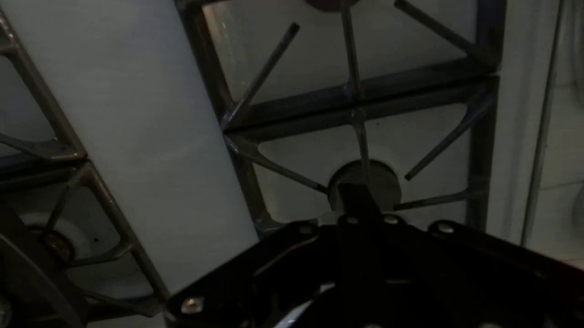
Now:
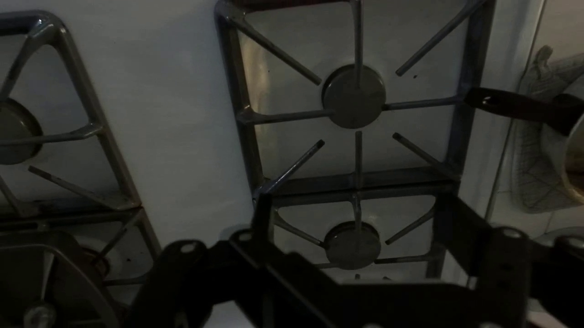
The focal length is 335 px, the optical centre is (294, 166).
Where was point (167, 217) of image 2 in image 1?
[123, 172]
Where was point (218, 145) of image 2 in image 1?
[165, 58]
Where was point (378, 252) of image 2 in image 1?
[399, 196]
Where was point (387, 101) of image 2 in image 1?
out of view
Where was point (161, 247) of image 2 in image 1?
[126, 215]
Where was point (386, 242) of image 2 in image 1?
[406, 177]
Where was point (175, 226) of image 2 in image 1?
[136, 183]
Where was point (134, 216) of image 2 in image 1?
[79, 171]
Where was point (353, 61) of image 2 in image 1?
out of view
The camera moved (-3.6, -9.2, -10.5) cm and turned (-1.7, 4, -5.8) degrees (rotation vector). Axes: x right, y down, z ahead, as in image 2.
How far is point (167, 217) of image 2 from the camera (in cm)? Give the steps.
In image 1: (123, 172)
Lens distortion: small
With the camera's turn undone = (123, 172) rotated by (1.7, -4, 5.8) degrees = (93, 143)
Disparity in x = 93 - 167 = -74 px
Pixels from centre = 93 - 294 = -201 px
Depth = (focal length · move right - pixels from centre · move ahead) / disparity = (335 · (-3.6) - (-201) · (-10.5)) / (-74) = (-1206 - 2110.5) / (-74) = -3316.5 / (-74) = 44.8 cm
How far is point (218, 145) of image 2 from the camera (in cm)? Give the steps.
In image 1: (165, 58)
Lens distortion: small
With the camera's turn undone = (165, 58) rotated by (1.7, -4, 5.8) degrees = (149, 29)
Disparity in y = 29 - 145 = -116 px
Pixels from centre = 29 - 166 = -137 px
Depth = (focal length · move down - pixels from centre · move ahead) / disparity = (335 · (-9.2) - (-137) · (-10.5)) / (-116) = (-3082 - 1438.5) / (-116) = -4520.5 / (-116) = 39.0 cm
